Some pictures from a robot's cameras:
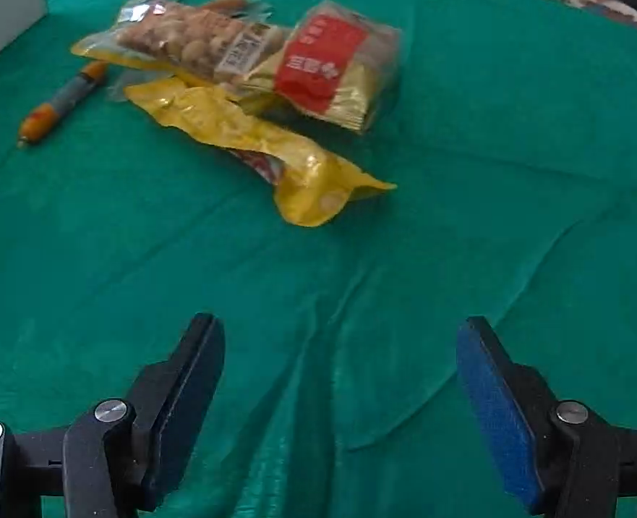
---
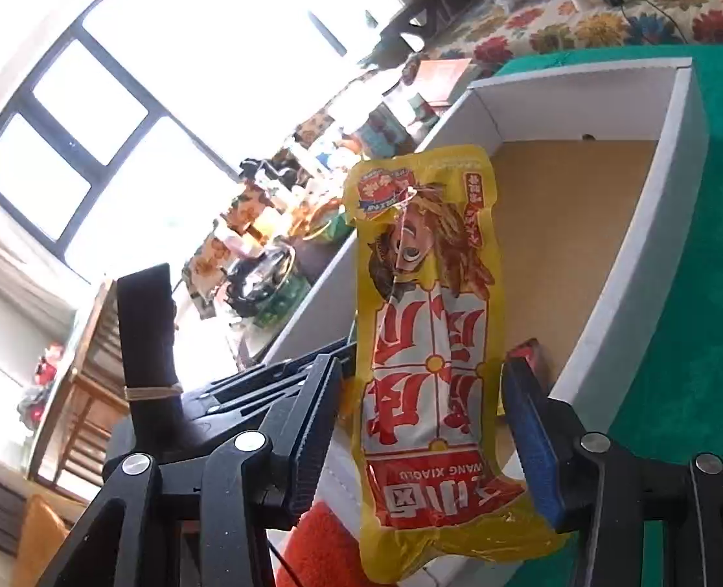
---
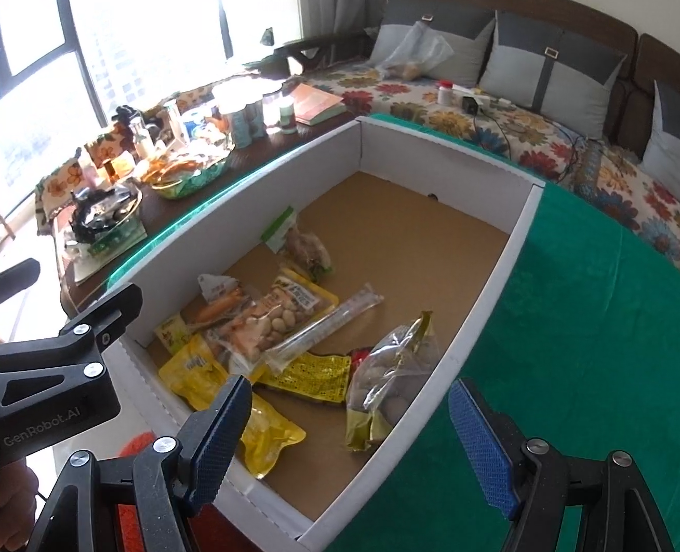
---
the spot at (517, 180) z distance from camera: 370 mm.
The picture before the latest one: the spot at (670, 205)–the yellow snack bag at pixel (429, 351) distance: 242 mm.
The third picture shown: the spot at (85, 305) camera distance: 529 mm.
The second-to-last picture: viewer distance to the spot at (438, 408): 107 mm.
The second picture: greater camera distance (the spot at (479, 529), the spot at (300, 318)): The spot at (300, 318).
